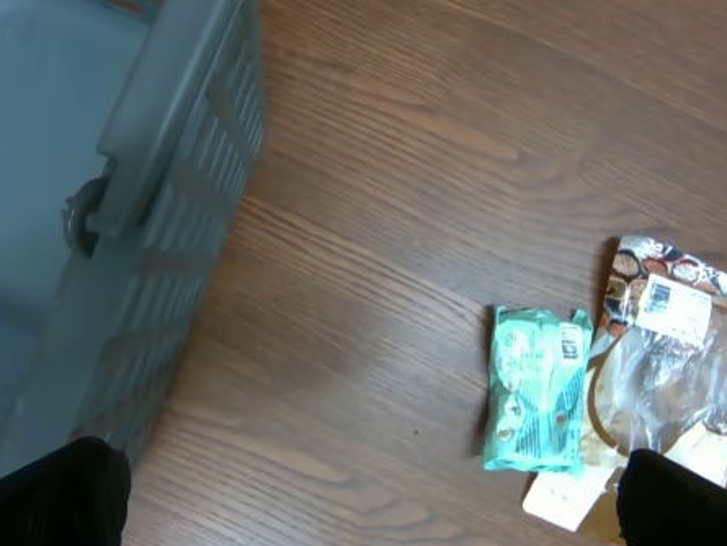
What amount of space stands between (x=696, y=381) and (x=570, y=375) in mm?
93

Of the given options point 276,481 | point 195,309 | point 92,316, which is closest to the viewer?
point 92,316

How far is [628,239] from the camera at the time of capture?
0.398 m

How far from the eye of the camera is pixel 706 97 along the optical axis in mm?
423

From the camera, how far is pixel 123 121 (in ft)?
0.517

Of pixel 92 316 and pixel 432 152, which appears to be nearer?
pixel 92 316

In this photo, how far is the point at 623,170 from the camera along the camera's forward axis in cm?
41.9

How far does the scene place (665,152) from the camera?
0.420m

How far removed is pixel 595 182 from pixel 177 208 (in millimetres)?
327

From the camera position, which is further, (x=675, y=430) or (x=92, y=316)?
(x=675, y=430)

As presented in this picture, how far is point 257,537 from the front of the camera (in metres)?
0.400

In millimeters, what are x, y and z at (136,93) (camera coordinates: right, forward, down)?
(-68, 159, -53)

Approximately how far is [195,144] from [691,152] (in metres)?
0.391

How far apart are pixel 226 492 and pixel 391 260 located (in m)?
0.217

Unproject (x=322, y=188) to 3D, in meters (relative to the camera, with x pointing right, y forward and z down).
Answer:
(-0.031, 0.410, -0.064)

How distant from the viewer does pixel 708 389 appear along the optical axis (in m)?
0.387

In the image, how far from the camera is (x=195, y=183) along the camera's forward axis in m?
0.241

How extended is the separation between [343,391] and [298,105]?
223 mm

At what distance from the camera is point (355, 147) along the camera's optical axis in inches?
16.24

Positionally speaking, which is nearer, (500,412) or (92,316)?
(92,316)

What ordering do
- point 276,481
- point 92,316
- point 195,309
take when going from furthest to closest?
point 276,481 > point 195,309 > point 92,316

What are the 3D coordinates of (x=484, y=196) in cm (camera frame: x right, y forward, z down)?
(9.4, 41.4, -5.9)

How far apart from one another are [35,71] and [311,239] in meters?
0.234
